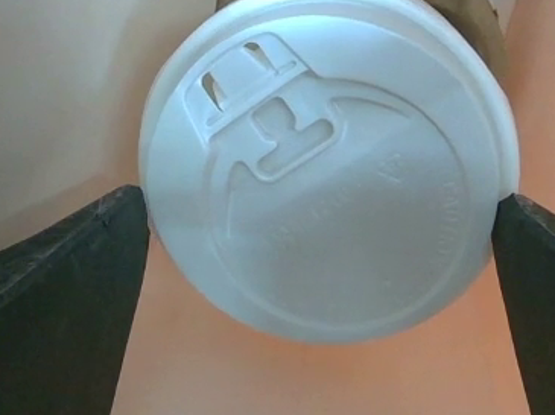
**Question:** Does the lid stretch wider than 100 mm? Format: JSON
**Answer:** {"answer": false}

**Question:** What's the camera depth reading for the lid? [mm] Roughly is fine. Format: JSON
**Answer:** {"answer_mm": 132}

